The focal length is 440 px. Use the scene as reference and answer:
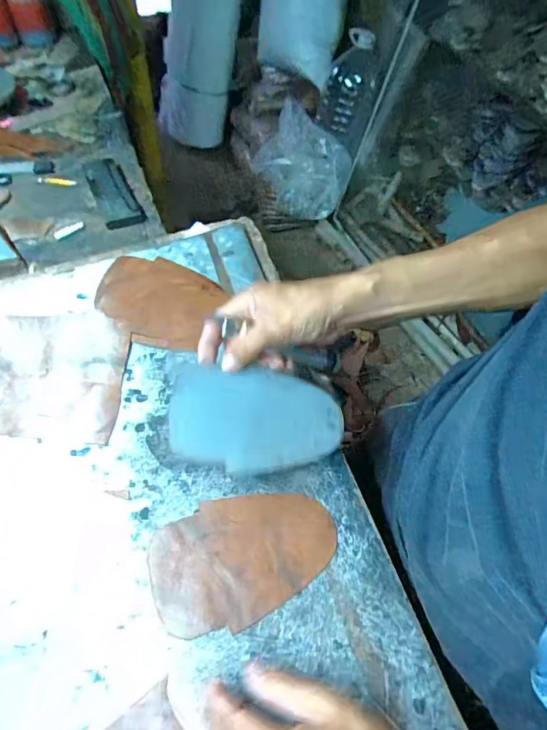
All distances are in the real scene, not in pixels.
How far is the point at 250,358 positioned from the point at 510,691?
307mm

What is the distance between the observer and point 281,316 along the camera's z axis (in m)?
0.37

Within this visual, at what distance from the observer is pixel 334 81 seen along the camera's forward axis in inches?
61.86

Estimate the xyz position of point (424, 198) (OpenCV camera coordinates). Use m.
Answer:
(0.586, -0.647, 1.707)

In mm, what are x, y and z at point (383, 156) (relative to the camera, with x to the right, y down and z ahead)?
(422, -800, 1691)

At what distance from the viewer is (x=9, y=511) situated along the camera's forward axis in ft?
1.33

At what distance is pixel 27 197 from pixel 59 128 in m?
0.19

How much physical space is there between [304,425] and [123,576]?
20.5 cm

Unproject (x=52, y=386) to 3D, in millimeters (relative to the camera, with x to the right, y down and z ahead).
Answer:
(-237, 24, 471)

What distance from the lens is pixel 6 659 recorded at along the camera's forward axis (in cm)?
34.9

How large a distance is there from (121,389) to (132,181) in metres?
0.38

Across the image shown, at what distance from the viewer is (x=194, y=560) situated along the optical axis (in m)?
0.39

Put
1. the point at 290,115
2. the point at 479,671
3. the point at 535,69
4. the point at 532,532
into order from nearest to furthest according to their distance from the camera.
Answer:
the point at 532,532 < the point at 479,671 < the point at 535,69 < the point at 290,115

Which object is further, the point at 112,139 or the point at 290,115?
the point at 290,115

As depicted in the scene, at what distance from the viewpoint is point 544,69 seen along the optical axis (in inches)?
46.94

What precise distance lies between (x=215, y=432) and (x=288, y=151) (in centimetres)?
157.0

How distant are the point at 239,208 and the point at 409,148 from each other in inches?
26.64

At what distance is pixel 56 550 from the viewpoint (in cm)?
39.0

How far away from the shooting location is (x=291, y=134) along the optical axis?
5.544 ft

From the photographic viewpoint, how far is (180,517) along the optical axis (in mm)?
408

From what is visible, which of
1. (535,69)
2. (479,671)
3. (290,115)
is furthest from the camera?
(290,115)

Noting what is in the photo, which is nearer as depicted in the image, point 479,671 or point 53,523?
point 479,671
